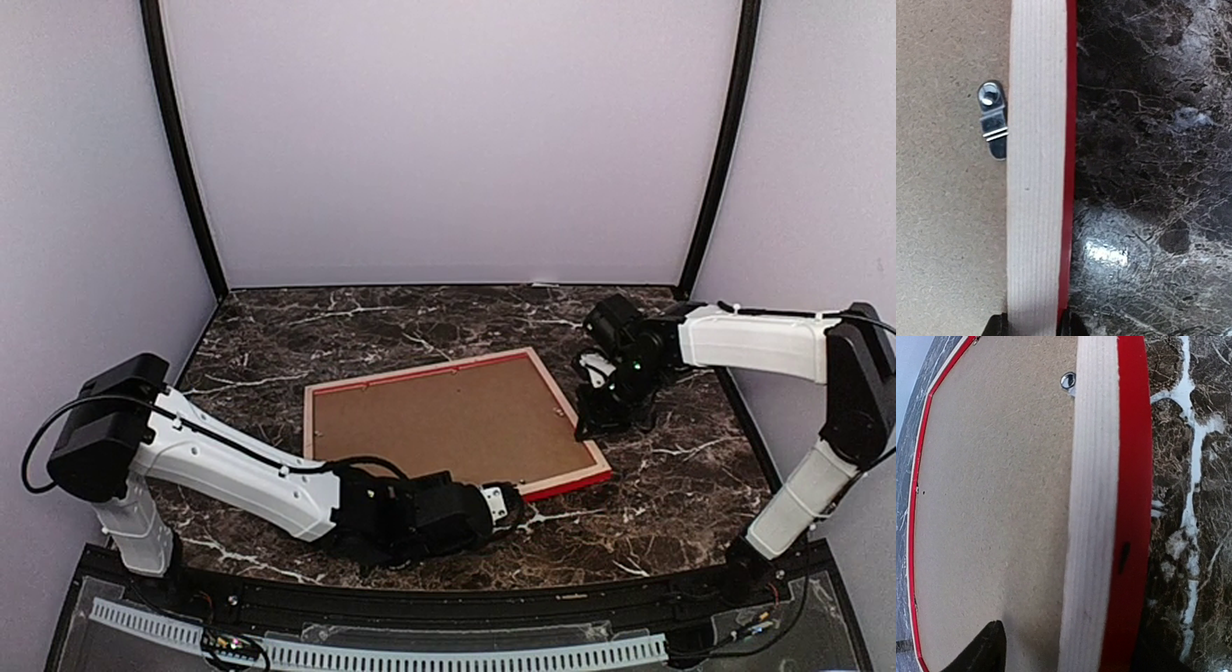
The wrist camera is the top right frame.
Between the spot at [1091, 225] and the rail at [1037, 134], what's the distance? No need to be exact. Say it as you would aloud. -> Eight centimetres.
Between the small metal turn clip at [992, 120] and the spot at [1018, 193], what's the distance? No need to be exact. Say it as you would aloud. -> Five centimetres.
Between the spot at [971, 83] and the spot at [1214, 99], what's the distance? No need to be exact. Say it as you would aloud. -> Ten centimetres.
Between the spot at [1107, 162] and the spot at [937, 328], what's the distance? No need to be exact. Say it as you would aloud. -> Thirteen centimetres.
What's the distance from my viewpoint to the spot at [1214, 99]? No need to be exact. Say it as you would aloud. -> Twelve centimetres.
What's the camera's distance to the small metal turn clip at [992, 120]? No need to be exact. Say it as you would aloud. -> Twelve centimetres.
